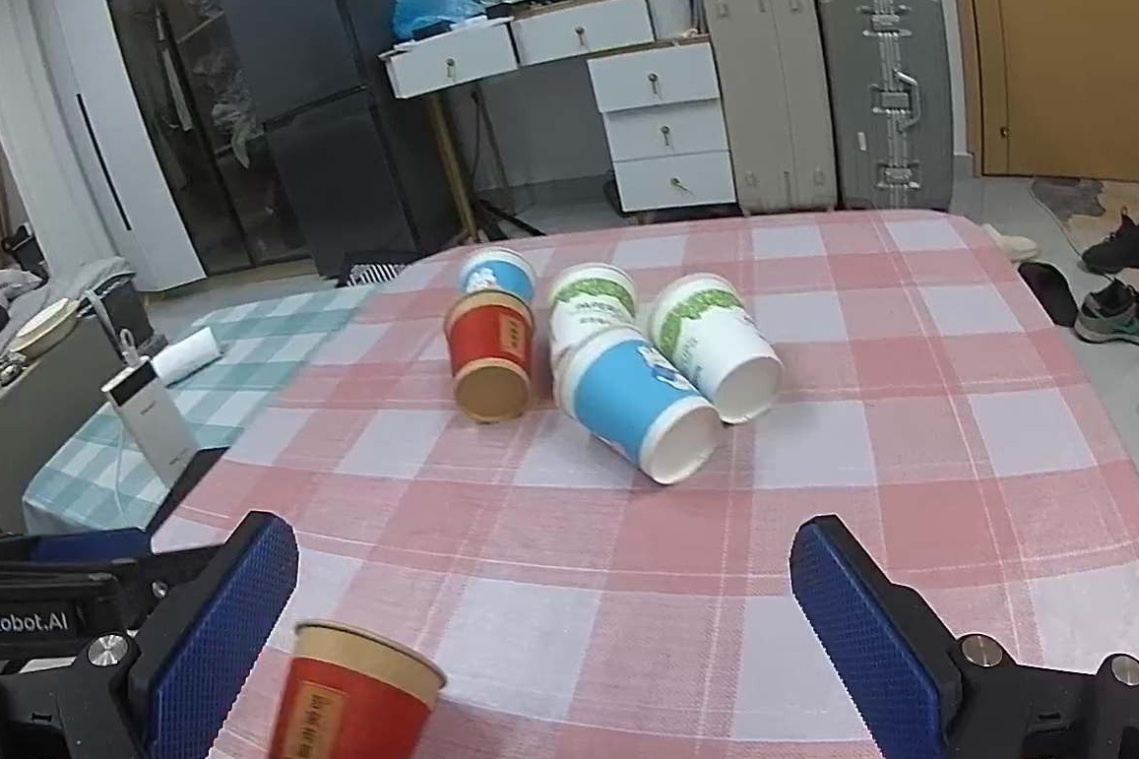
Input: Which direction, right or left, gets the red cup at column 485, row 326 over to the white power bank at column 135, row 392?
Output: Left
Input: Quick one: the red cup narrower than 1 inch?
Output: No
